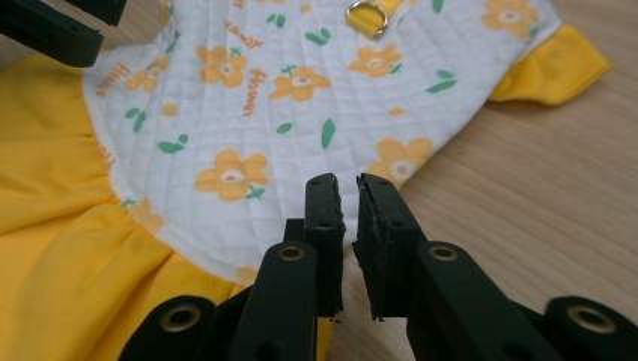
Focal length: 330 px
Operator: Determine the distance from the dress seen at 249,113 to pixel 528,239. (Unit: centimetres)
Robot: About 13.4 centimeters.
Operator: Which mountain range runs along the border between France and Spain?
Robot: The Pyrenees
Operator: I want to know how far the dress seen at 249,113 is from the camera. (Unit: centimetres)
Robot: About 16.2 centimeters.
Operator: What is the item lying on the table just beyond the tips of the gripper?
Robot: It is a small garment with a quilted floral body and yellow trim.
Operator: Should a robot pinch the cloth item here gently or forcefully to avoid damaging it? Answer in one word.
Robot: Gently
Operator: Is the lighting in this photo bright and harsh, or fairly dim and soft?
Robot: Fairly dim and soft
